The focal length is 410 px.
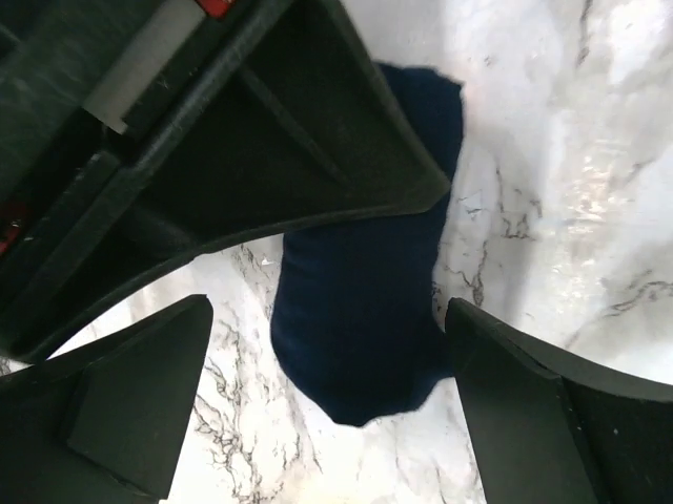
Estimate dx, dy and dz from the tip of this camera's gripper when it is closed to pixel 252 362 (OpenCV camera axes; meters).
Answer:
(-0.039, 0.037, 0.066)

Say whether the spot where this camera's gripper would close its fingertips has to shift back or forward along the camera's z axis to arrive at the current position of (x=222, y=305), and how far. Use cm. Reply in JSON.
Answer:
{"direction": "forward", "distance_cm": 6.0}

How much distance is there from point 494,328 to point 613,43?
10.0 centimetres

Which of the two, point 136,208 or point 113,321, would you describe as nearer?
point 136,208

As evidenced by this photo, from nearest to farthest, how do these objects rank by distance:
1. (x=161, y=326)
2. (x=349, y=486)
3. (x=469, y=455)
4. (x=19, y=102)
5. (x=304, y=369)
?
(x=19, y=102)
(x=161, y=326)
(x=304, y=369)
(x=469, y=455)
(x=349, y=486)

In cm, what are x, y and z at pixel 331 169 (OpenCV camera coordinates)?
(-0.2, -2.2, 10.6)

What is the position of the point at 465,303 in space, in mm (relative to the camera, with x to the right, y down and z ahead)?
(39, 15, 128)

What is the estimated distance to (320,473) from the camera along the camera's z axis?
225 mm

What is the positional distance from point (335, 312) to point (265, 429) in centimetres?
13.4

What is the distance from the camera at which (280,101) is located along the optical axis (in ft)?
0.294

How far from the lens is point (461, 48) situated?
0.141m

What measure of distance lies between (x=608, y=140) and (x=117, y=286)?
152mm

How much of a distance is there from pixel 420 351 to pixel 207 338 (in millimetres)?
74

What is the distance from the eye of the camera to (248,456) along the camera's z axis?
0.239 meters

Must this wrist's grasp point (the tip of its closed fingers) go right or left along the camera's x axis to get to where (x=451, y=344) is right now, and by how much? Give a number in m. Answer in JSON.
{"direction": "right", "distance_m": 0.045}

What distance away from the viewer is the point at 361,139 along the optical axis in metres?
0.106

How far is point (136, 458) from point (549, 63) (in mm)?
166

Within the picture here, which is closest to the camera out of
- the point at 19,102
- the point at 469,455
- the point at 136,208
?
the point at 19,102

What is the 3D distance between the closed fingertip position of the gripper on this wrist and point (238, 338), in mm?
82

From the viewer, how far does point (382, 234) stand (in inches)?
5.02

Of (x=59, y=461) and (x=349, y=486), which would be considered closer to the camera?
(x=59, y=461)

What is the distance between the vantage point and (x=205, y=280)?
0.208m

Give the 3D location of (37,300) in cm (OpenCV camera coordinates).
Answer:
(-5.7, 0.8, 7.7)

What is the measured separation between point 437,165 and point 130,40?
91 mm

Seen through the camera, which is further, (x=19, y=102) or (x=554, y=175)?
(x=554, y=175)

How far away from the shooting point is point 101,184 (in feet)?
0.239

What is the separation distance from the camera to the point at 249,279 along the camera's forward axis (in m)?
0.199
